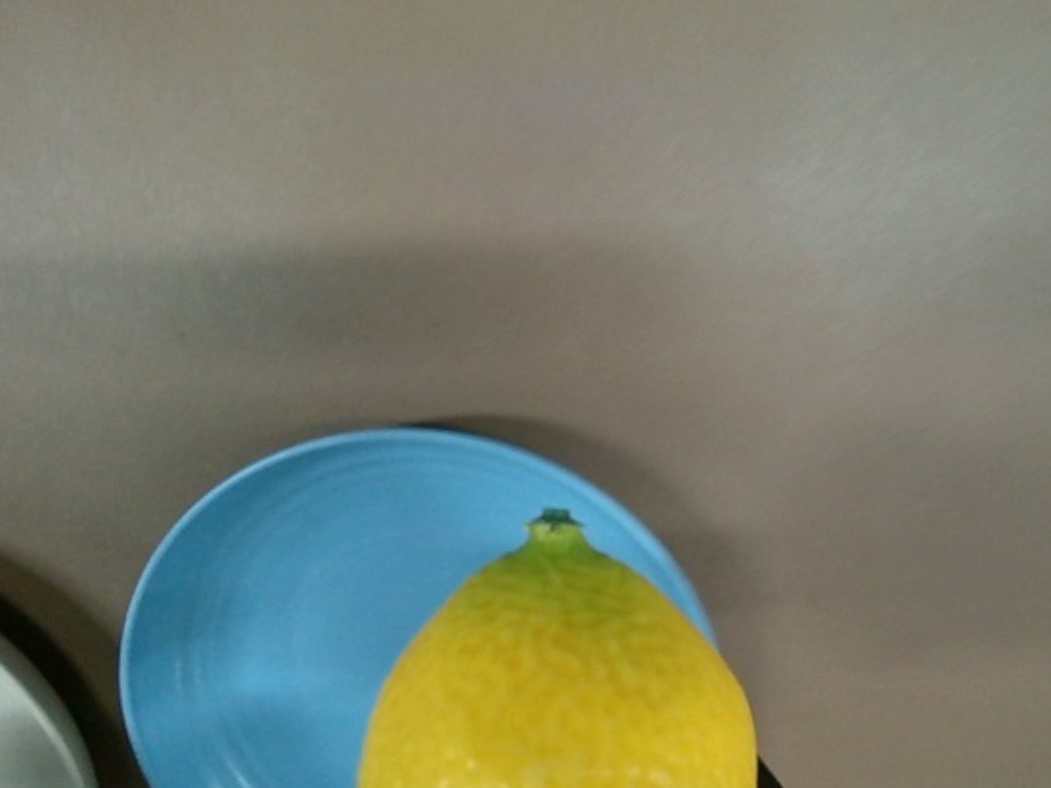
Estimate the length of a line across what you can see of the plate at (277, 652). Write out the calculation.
Real size ≈ 17.7 cm
Edges: (123, 715), (611, 499)
Size in pixels = sqrt((611 - 123)^2 + (715 - 499)^2) = 534 px
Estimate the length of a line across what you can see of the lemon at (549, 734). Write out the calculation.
Real size ≈ 5.8 cm
Edges: (368, 734), (755, 734)
Size in pixels = 755 - 368 = 387 px
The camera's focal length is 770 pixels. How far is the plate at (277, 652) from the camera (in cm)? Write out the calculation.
Distance from the camera = focal length * real size / size in pixels = 770 * 17.7 / 534 = 25.5 cm
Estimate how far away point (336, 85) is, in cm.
22.4
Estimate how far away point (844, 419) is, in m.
0.253
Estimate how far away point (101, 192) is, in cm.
23.1
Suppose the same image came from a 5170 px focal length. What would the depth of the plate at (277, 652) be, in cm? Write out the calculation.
Distance from the camera = focal length * real size / size in pixels = 5170 * 17.7 / 534 = 171.4 cm
